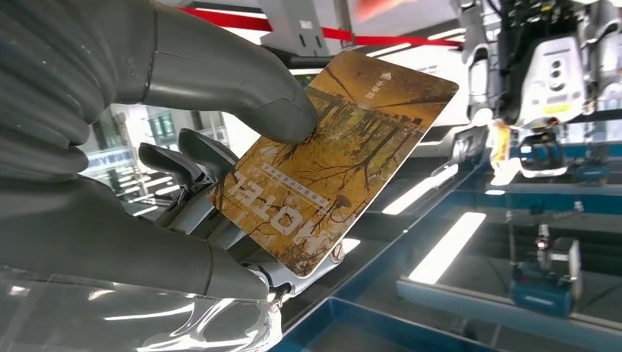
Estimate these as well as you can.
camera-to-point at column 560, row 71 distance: 1.47 m
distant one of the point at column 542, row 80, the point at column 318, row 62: the point at column 542, row 80
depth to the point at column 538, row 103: 1.53 m
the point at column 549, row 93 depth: 1.50 m
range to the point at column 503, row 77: 1.63 m
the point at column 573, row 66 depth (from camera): 1.46 m
